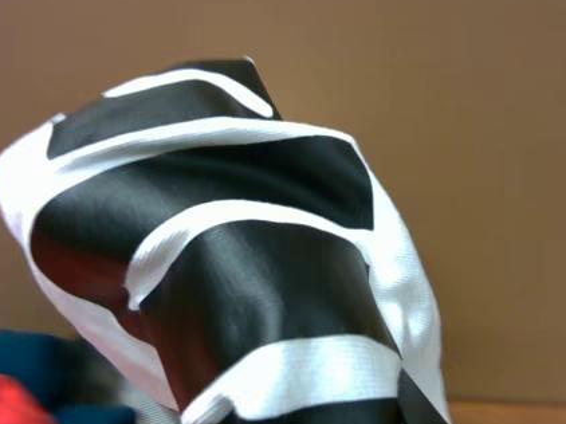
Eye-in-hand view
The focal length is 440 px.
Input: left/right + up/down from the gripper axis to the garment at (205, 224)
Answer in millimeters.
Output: 24 mm left; 35 mm up
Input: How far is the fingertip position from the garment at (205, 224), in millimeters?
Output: about 43 mm
